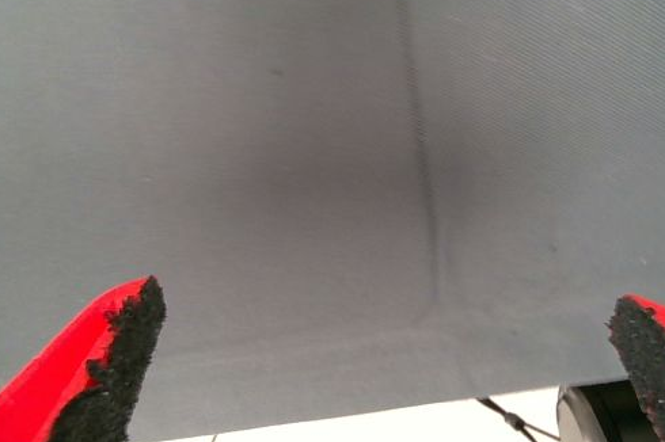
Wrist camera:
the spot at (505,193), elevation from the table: 0.0 inches
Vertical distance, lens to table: 6.8 inches
